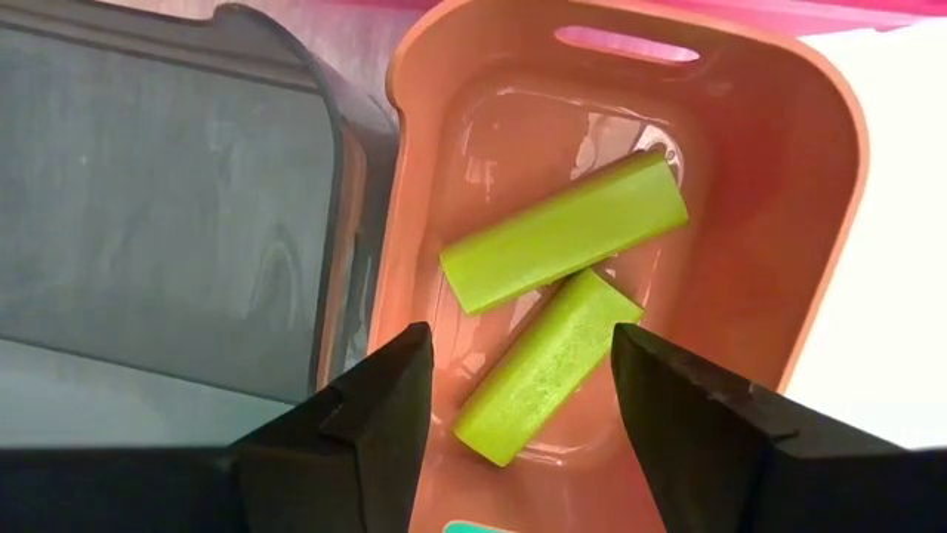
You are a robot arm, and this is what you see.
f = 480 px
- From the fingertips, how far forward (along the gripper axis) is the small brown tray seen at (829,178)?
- ~1.5 cm.
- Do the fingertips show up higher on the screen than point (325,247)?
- No.
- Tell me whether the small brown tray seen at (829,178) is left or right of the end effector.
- Right.
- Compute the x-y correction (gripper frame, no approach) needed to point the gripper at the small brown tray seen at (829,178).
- Right by 7.2 cm, up by 3.6 cm.
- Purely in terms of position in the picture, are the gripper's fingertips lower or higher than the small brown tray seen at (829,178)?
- Lower.
